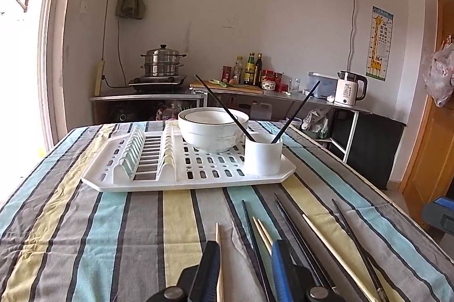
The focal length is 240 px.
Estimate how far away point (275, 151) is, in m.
0.410
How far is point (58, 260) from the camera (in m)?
0.207
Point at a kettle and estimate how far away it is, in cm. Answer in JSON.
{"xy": [345, 97], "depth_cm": 138.4}
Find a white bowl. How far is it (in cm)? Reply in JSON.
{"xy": [208, 128], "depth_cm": 44.5}
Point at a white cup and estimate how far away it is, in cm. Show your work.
Position in the image: (261, 156)
Edge pixels: (244, 153), (281, 156)
Size in pixels = √((281 - 244)² + (156 - 153)²) = 37 px
Real size ≈ 6.4 cm
Depth = focal length · real size / size in pixels = 240 · 6.4 / 37 = 41.5 cm
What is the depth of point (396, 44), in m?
1.567
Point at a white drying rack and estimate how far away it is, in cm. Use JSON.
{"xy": [141, 160], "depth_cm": 45.0}
